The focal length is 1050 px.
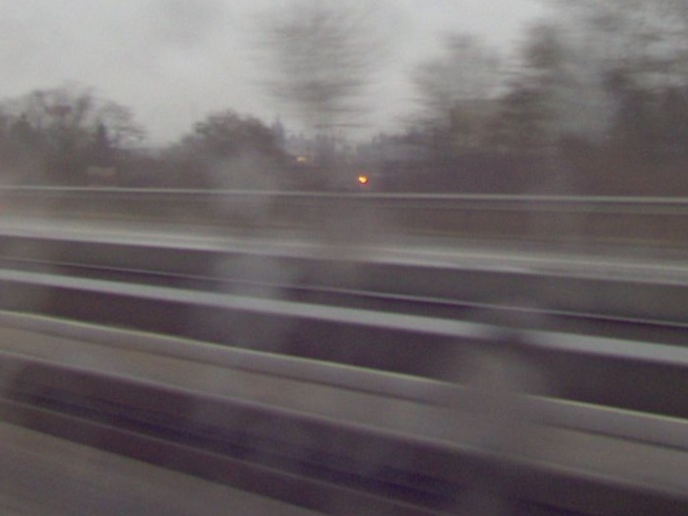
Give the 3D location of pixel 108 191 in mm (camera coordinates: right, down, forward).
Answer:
(-7255, -1980, 32088)

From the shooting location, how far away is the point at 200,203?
2526 centimetres

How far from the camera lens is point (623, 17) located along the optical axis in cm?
3804

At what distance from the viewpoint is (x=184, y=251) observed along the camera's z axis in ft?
54.3

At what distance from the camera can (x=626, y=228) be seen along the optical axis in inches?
733

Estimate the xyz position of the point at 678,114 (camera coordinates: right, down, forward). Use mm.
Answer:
(12792, -5372, 40106)

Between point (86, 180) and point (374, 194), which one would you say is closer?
point (374, 194)

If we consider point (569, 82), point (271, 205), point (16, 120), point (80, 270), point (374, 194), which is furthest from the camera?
point (16, 120)

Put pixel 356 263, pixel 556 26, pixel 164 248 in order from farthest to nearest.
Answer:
pixel 556 26 > pixel 164 248 > pixel 356 263

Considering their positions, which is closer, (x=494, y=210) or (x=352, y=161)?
(x=494, y=210)

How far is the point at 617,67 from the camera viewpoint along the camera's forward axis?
3859cm

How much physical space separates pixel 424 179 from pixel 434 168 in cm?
62

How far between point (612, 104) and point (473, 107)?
679cm

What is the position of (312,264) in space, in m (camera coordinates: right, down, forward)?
(-0.16, 0.02, 5.23)

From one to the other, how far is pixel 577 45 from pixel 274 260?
35922 mm

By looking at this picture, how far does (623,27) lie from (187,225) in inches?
799

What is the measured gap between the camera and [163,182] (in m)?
31.4

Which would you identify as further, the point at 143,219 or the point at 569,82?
the point at 569,82

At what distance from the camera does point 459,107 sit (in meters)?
43.5

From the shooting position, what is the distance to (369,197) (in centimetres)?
2523

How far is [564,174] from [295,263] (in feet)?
59.8

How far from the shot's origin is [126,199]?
27152mm

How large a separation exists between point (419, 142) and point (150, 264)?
96.0ft
